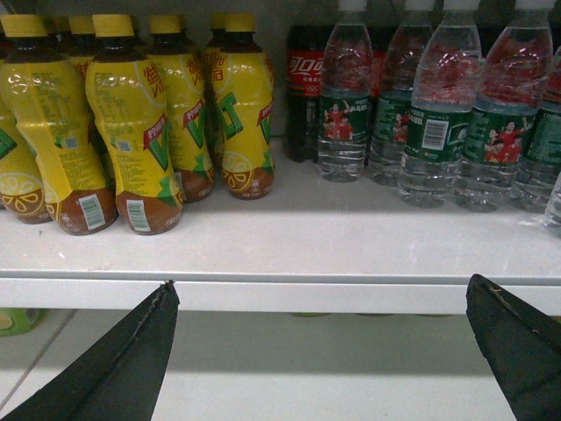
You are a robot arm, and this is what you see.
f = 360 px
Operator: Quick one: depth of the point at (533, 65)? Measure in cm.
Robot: 33.6 cm
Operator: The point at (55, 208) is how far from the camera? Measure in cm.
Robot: 35.2 cm
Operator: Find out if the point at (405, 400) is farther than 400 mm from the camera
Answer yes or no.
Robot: Yes
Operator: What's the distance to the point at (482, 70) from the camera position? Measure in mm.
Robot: 358 mm
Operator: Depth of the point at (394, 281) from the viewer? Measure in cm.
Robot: 32.3 cm
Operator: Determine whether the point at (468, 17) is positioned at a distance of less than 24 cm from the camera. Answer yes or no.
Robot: No
